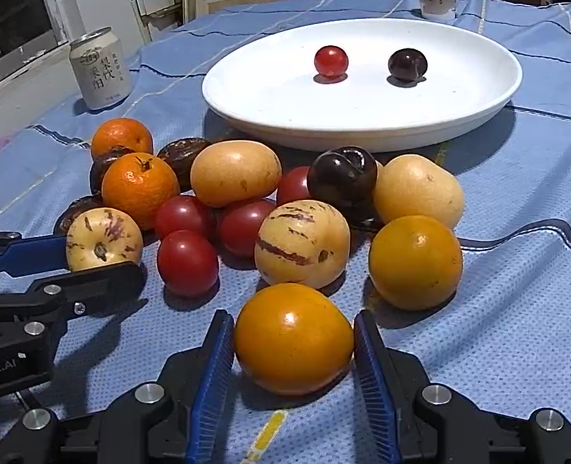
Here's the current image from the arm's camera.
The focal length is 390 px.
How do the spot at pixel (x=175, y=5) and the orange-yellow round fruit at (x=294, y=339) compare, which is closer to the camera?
orange-yellow round fruit at (x=294, y=339)
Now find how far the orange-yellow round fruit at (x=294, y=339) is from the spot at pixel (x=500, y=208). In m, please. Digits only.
0.141
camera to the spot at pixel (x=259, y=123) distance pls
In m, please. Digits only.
0.217
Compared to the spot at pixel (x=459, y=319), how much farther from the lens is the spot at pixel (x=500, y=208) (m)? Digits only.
0.052
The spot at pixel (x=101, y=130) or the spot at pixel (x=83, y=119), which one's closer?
spot at pixel (x=101, y=130)
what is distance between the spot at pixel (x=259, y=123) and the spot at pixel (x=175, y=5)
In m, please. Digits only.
1.708
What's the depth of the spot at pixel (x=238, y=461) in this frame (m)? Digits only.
0.113
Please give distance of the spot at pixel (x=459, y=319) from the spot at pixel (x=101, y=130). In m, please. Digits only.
0.249
